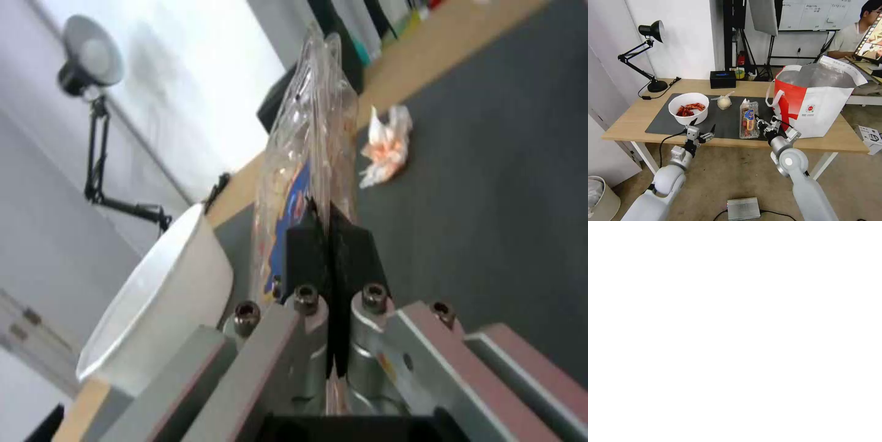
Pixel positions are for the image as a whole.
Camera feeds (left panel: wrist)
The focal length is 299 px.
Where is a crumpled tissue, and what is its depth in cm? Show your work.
Location: (385, 148)
Edges: (364, 144), (409, 150)
Apparent span = √((409 − 364)² + (150 − 144)²) = 45 px
Physical span ≈ 5.1 cm
Distance from the camera = focal length × physical span ÷ apparent span = 299 × 5.1 ÷ 45 = 33.9 cm
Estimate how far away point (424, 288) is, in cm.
22.5
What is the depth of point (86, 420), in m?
0.507
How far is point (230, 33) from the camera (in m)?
0.720
